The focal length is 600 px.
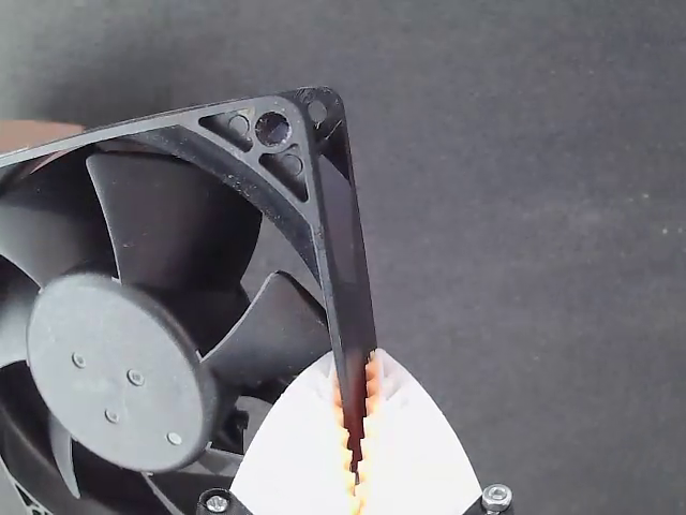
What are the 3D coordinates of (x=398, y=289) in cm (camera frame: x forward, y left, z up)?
(27.7, -2.2, -0.9)

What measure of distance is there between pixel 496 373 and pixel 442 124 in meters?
0.119

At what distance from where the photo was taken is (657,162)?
237 mm

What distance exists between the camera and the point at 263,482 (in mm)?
105

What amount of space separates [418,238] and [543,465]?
13.1 cm

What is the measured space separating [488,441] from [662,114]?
183mm

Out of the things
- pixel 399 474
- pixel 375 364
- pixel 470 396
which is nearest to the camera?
pixel 399 474

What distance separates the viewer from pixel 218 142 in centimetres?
12.3

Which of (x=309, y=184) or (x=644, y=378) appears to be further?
(x=644, y=378)

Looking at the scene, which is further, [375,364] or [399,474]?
[375,364]

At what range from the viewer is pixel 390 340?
0.281 m

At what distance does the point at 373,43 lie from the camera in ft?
0.859

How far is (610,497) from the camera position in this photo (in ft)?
0.863

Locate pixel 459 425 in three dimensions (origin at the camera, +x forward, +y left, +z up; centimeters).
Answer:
(27.9, -5.3, -7.6)

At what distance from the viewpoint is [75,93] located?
306mm

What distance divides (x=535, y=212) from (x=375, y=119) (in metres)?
0.085

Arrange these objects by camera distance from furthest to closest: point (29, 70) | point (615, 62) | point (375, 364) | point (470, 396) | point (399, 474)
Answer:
point (29, 70)
point (470, 396)
point (615, 62)
point (375, 364)
point (399, 474)

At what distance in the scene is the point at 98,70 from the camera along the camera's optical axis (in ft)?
0.984

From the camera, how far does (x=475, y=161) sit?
0.259 m

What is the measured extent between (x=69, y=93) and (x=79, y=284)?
22.3 cm

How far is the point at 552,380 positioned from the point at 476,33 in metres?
0.168

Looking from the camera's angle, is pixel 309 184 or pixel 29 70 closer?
pixel 309 184

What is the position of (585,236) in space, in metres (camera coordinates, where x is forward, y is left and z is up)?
(0.251, -0.107, 0.015)
